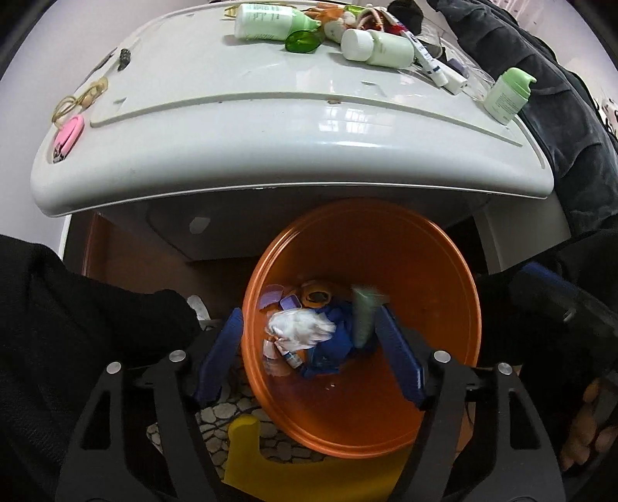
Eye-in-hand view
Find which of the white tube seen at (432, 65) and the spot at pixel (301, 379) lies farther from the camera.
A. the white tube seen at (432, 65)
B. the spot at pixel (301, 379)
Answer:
B.
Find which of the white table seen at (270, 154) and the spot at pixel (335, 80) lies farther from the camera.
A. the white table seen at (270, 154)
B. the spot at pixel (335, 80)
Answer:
B.
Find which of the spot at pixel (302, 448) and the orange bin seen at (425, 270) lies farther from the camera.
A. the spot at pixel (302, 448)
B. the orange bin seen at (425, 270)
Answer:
A.
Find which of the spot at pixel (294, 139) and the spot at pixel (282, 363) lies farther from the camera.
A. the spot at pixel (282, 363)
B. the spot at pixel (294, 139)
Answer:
A.
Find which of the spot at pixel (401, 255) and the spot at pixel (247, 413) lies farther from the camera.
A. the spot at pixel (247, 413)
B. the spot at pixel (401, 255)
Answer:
A.
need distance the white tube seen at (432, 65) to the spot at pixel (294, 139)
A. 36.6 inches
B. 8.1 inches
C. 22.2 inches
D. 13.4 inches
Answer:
B.
